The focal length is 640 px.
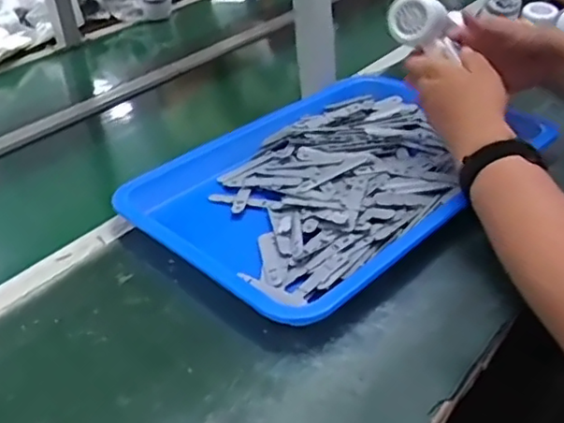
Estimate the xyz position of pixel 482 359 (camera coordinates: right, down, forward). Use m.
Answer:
(0.167, 0.124, 0.546)

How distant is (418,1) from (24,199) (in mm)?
1590

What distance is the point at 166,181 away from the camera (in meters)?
0.765

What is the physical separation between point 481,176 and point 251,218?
0.264 meters

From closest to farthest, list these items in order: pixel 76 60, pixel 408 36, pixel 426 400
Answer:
pixel 426 400 → pixel 408 36 → pixel 76 60

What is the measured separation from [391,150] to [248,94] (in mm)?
1275

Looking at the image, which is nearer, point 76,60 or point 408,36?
point 408,36

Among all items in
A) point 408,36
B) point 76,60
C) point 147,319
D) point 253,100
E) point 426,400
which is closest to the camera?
point 426,400

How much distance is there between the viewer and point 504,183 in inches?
22.56

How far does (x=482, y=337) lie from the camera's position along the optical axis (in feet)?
1.848

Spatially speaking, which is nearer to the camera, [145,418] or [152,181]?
[145,418]

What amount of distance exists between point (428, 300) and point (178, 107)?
1672mm

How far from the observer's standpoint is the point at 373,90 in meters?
0.966

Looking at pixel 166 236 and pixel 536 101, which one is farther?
pixel 536 101

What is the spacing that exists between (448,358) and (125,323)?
0.298 meters

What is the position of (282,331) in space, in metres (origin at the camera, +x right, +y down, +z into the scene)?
(0.001, 0.109, 0.585)

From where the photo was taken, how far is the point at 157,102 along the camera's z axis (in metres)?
2.142

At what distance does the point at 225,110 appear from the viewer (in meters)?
2.139

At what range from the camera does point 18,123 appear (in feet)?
4.468

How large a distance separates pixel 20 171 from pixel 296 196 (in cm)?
145.5

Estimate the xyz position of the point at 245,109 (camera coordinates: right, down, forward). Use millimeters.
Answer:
(-121, -337, 2117)

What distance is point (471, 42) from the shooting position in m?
0.766

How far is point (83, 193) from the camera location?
79.34 inches
